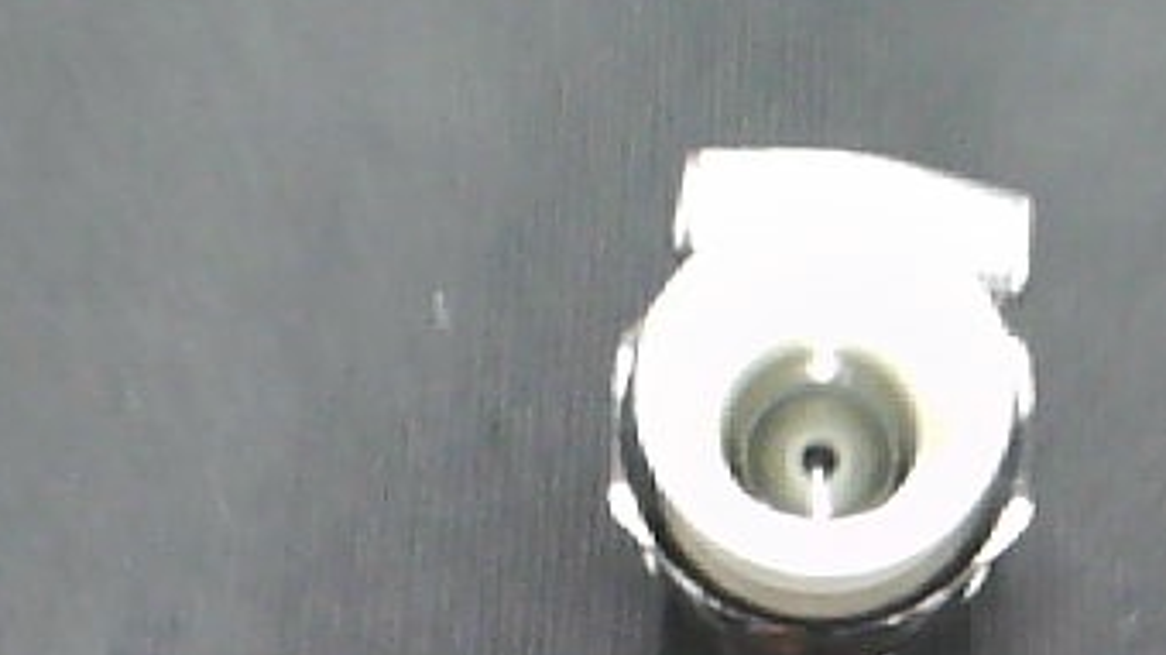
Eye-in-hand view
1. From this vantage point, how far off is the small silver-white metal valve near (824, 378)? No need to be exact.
8 in.
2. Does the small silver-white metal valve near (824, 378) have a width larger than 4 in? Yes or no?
No.
